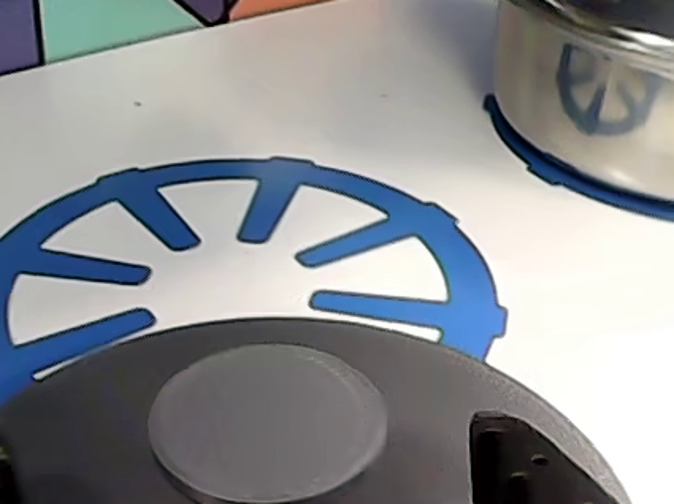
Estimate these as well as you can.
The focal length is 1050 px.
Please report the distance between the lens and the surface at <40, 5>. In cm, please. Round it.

~29 centimetres

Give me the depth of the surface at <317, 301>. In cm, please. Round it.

~20 centimetres

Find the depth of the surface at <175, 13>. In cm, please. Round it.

~32 centimetres

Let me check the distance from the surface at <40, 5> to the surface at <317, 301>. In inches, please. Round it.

~6 inches

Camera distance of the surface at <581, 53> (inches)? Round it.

~9 inches

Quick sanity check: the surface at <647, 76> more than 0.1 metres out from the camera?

yes

